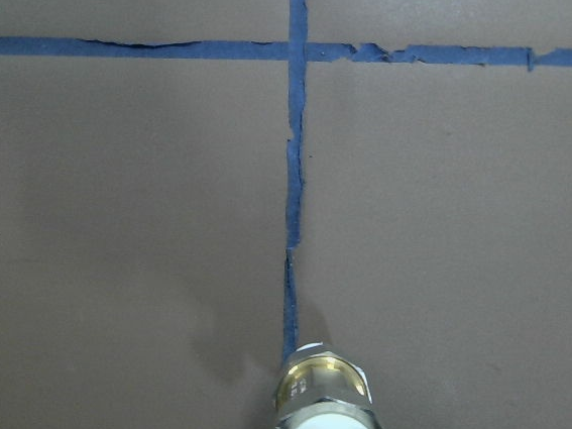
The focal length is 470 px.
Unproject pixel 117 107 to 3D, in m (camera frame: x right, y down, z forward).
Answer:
(-0.089, -0.057, 0.251)

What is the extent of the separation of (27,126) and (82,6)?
70 millimetres

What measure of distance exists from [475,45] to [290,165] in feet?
0.387

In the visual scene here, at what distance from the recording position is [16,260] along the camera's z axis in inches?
9.90

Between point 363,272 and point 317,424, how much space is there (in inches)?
3.87

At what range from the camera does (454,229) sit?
9.68 inches

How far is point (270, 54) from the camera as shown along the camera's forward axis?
25.0 centimetres

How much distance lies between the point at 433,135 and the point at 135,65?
0.163m

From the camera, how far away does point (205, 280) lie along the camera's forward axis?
0.249m

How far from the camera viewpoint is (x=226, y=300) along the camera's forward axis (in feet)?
0.814

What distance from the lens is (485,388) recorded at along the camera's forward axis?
244 millimetres

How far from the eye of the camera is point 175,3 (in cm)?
25.1

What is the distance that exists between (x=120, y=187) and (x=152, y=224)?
0.026m

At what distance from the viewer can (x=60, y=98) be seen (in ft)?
0.827

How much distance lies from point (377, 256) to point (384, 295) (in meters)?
0.020

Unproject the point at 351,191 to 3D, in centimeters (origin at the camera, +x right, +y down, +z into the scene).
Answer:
(3.5, -1.2, 24.8)

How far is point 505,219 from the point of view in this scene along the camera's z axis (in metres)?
0.245

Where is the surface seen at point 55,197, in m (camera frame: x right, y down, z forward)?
(-0.121, -0.009, 0.251)
